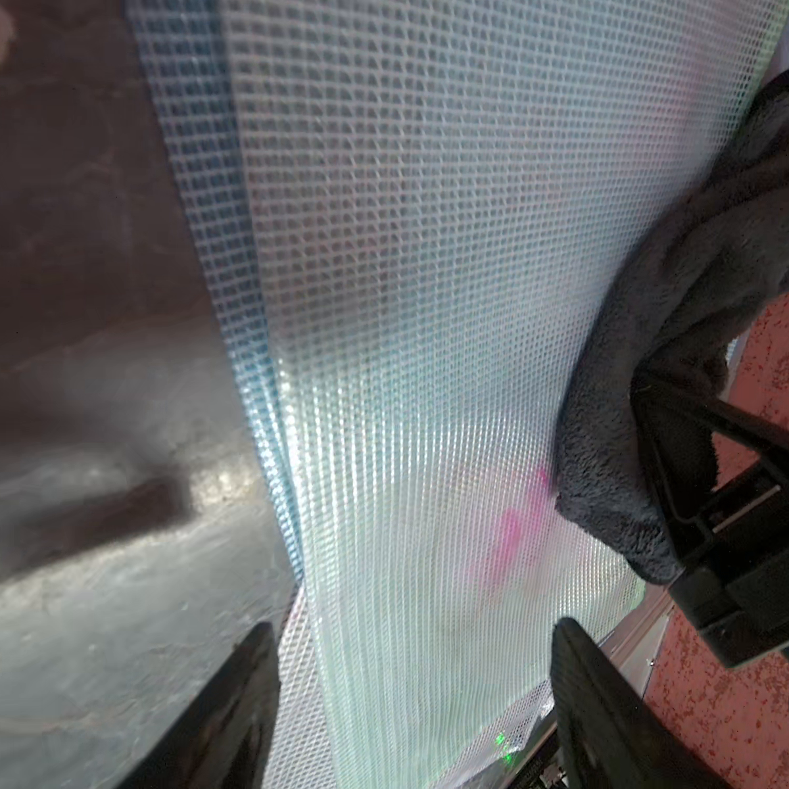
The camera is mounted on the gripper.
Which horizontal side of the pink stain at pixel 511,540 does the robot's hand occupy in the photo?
left

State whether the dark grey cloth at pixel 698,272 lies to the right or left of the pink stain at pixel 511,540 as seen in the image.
right

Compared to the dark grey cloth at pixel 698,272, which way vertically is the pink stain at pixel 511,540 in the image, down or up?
down

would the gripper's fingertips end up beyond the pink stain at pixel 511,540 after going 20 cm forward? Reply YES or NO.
YES

